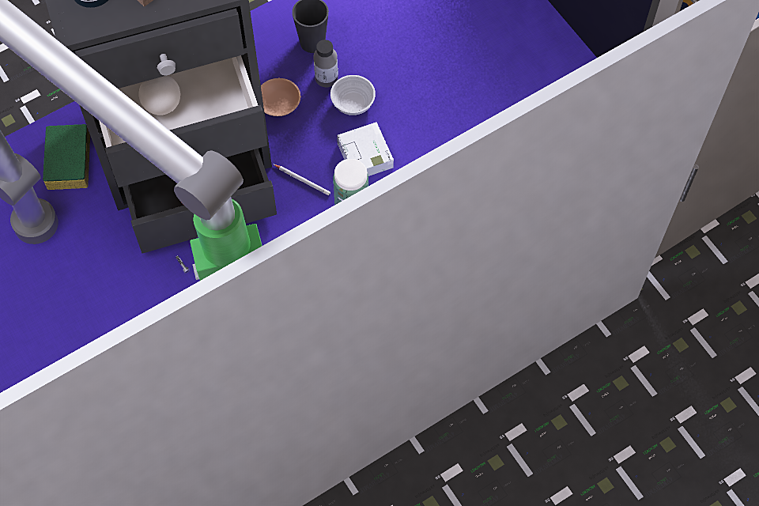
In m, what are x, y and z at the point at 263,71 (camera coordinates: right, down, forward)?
(-0.219, -0.343, 2.560)

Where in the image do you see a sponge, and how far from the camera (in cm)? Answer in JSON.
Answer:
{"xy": [66, 156], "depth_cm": 243.5}

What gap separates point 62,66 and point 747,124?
4.961 feet

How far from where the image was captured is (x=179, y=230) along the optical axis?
7.692 ft

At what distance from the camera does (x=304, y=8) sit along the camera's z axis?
99.75 inches

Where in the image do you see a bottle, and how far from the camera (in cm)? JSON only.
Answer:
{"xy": [326, 64], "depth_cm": 247.9}

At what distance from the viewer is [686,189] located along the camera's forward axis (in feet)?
8.771

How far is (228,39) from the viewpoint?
2068 mm

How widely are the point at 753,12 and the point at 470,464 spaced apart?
1.204m

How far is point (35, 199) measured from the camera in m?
2.321

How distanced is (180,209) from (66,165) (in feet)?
0.900

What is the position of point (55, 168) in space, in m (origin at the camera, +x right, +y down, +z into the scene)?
(-0.579, -0.151, 2.424)

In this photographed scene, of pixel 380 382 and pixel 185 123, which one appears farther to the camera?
pixel 380 382

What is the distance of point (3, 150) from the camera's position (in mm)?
2175

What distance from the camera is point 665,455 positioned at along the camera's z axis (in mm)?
2876

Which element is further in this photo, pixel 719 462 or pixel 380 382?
pixel 719 462

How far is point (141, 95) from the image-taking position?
216.9 cm

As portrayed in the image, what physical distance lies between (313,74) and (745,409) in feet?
3.912
